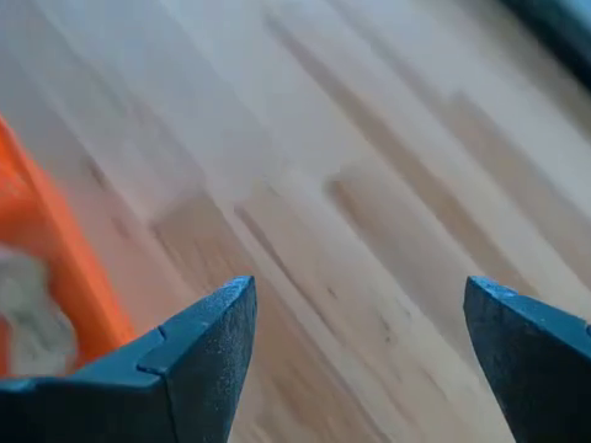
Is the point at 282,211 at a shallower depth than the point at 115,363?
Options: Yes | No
No
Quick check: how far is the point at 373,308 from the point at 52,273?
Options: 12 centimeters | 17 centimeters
17 centimeters
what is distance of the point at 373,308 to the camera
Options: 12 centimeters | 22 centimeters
22 centimeters
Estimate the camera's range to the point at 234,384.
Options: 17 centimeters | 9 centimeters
9 centimeters
